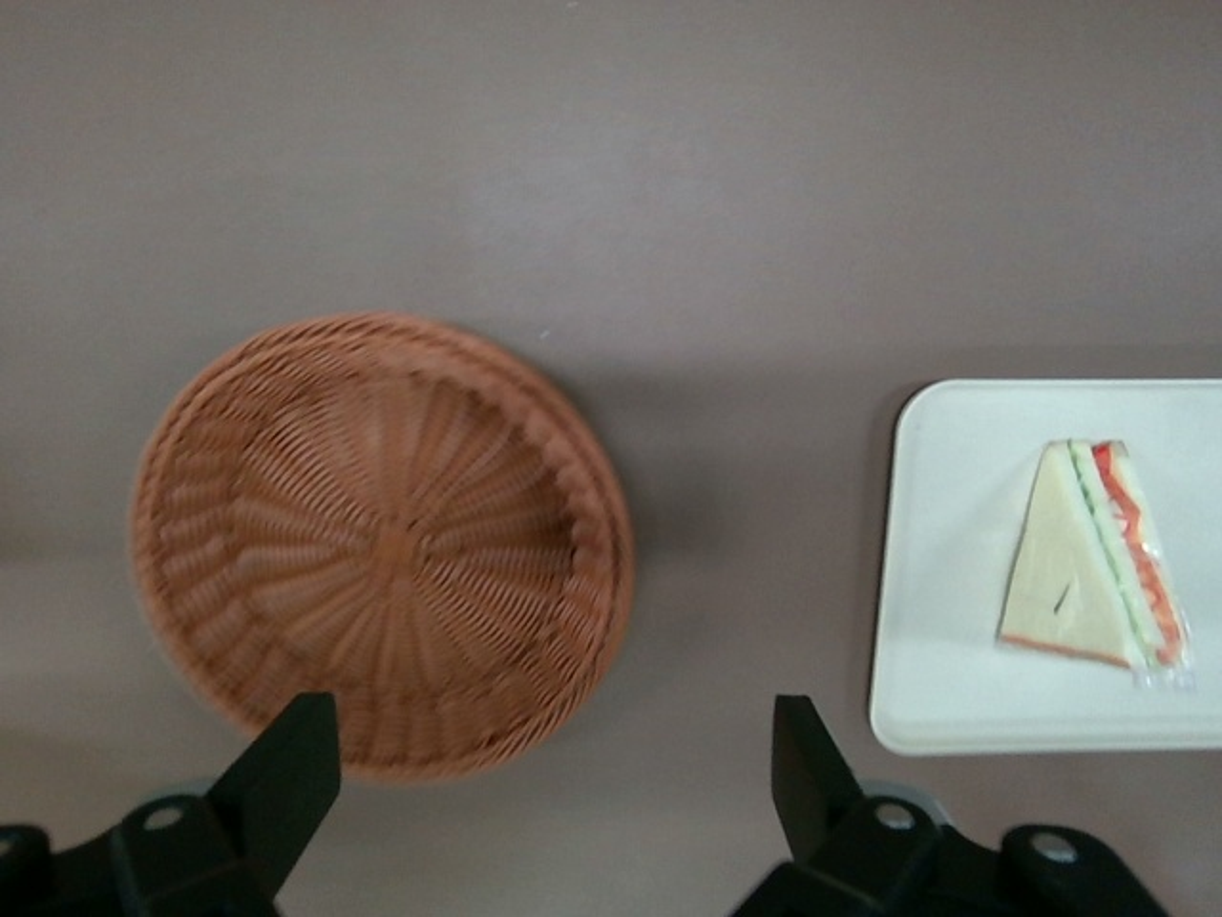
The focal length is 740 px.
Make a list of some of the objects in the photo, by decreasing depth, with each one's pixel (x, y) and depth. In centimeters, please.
- sandwich: [1089, 581]; 49.5 cm
- white tray: [965, 453]; 47.9 cm
- brown wicker basket: [400, 516]; 47.3 cm

